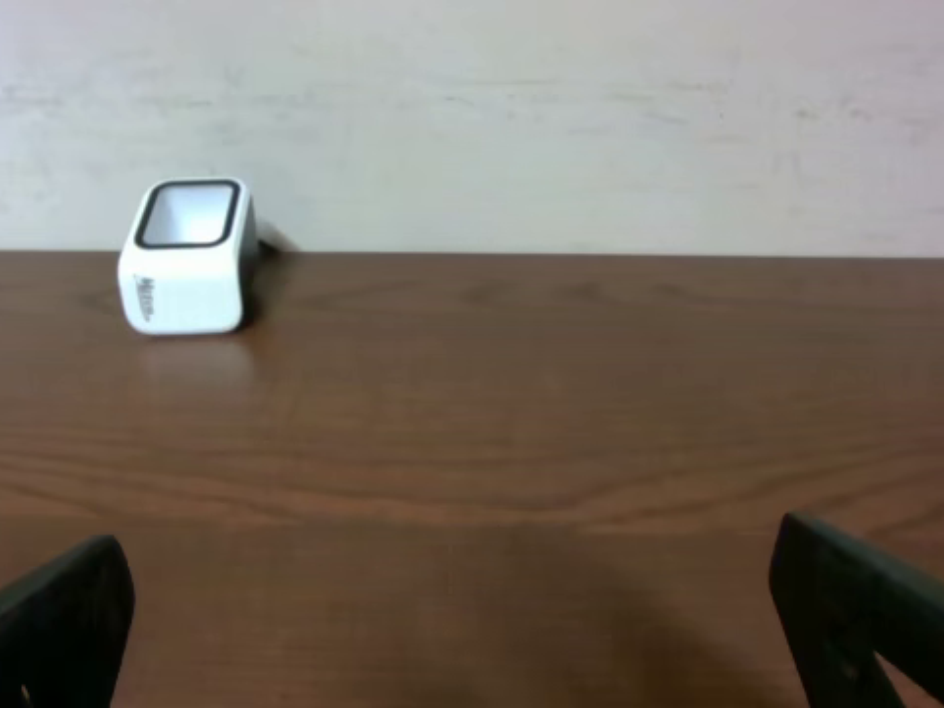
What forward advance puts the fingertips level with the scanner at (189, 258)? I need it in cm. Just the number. 37
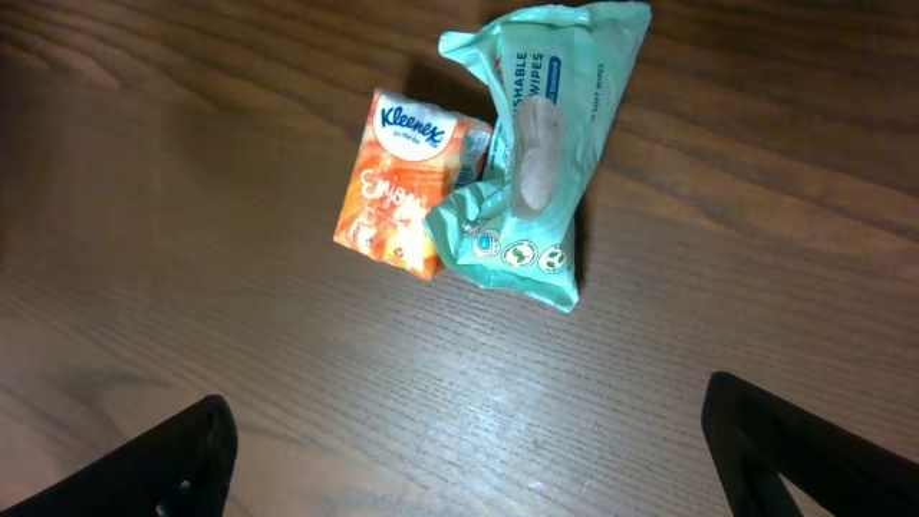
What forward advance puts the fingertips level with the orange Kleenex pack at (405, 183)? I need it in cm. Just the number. 12
